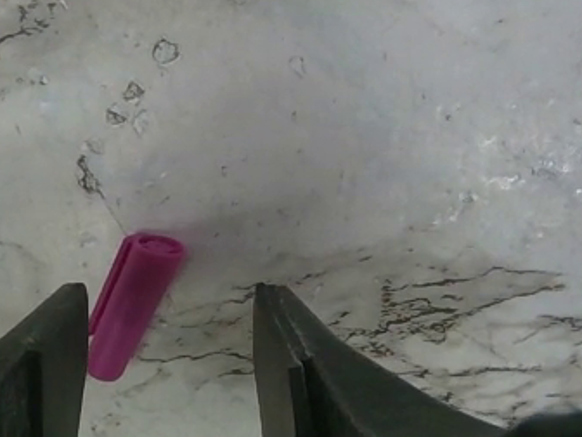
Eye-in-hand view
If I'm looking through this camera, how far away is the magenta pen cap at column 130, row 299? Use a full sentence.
From where the picture was taken, the magenta pen cap at column 130, row 299 is about 6.3 in away.
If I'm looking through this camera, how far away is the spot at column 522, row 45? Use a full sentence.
From where the picture was taken, the spot at column 522, row 45 is about 5.6 in away.
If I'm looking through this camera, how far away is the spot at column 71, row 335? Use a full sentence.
From where the picture was taken, the spot at column 71, row 335 is about 4.7 in away.
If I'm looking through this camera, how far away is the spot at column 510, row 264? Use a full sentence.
From where the picture was taken, the spot at column 510, row 264 is about 6.3 in away.
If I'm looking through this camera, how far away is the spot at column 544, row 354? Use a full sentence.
From where the picture was taken, the spot at column 544, row 354 is about 6.6 in away.
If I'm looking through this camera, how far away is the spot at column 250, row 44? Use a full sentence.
From where the picture was taken, the spot at column 250, row 44 is about 5.7 in away.
